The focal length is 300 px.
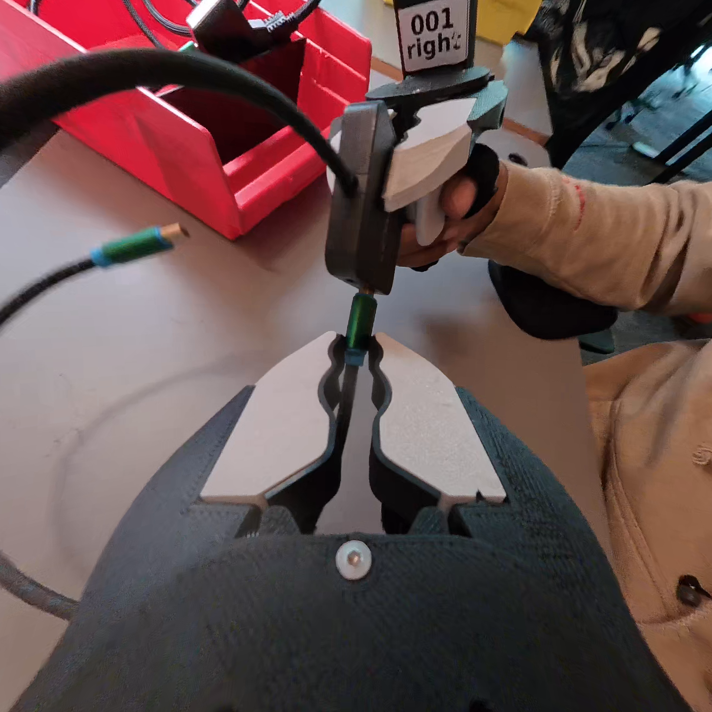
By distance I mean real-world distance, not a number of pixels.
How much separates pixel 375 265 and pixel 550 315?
0.940 ft

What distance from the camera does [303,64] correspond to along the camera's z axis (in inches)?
12.03

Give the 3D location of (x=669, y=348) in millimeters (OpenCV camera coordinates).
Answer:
(361, -8, 344)

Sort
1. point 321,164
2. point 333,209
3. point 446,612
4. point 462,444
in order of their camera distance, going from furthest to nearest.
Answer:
point 321,164
point 333,209
point 462,444
point 446,612

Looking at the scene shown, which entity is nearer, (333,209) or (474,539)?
(474,539)

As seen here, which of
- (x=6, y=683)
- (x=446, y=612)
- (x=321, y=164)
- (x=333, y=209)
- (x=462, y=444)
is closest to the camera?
(x=446, y=612)

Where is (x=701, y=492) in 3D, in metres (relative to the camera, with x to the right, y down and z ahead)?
(0.277, 0.109, 0.239)

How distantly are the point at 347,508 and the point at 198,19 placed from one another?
1.238 ft

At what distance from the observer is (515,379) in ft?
0.99

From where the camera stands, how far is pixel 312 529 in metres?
0.20

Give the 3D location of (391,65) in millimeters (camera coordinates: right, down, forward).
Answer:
(53, -437, 449)

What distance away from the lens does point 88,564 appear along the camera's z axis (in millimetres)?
169

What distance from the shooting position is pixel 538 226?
26.5cm

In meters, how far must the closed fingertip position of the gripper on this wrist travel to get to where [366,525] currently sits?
0.15

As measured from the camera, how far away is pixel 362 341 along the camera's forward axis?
0.13 metres

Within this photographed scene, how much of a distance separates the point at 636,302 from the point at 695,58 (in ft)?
17.25

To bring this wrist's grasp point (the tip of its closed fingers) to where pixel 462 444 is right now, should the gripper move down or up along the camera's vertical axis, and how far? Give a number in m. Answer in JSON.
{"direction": "down", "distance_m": 0.032}

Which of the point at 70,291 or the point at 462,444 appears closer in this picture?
the point at 462,444

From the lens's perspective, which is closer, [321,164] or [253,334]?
[253,334]

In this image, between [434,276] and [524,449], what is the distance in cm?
27.9

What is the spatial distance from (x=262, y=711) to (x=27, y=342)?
27.4cm

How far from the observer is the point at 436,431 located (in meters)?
0.08

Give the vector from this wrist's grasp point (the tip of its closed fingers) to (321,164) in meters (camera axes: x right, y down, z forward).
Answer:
(-0.034, -0.180, 0.151)

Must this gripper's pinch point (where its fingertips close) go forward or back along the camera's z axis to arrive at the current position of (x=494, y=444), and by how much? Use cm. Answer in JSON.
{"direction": "back", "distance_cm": 6.9}

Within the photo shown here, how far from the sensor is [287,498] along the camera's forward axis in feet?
0.22

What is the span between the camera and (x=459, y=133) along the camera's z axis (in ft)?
0.41

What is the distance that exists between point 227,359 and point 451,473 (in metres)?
0.21
